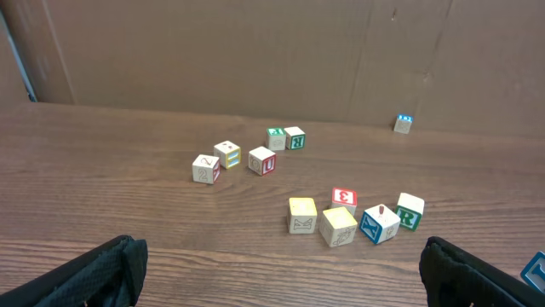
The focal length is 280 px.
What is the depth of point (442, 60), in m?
0.556
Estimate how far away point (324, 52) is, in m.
0.562
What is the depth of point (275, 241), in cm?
31.5
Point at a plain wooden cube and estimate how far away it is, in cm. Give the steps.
Location: (301, 213)
Edge pixels: (301, 198), (301, 233)
Span in pixels = 233 − 198 = 35 px
Real span ≈ 4.1 cm
Distance from the camera = focal length × real span ÷ span in pixels = 280 × 4.1 ÷ 35 = 32.8 cm
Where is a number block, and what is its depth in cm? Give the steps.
Location: (379, 226)
Edge pixels: (366, 209), (393, 236)
Span in pixels = √((393 − 366)² + (236 − 209)²) = 38 px
Real span ≈ 4.5 cm
Distance from the camera = focal length × real span ÷ span in pixels = 280 × 4.5 ÷ 38 = 33.2 cm
